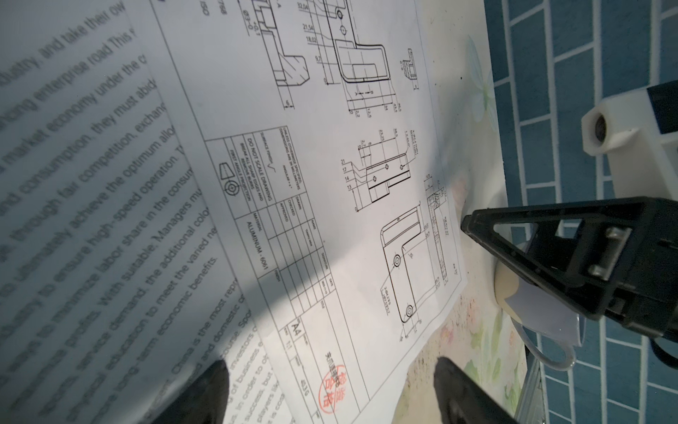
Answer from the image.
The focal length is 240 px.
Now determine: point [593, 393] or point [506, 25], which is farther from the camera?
Point [593, 393] sits farther back.

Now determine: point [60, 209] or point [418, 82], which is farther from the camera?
Point [418, 82] sits farther back.

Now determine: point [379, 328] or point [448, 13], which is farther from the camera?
Point [448, 13] sits farther back.

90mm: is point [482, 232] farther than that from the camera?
Yes

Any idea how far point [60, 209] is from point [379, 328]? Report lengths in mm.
~163mm

